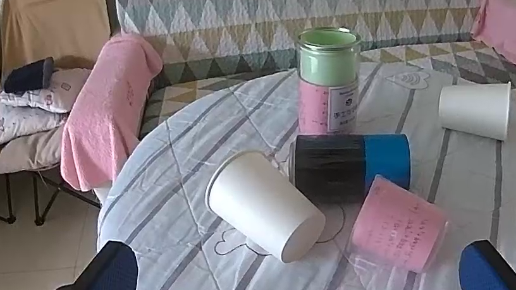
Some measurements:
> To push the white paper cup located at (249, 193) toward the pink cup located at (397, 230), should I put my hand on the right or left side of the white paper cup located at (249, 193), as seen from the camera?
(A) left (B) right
(A)
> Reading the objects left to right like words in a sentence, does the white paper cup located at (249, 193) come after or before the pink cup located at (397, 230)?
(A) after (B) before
(B)
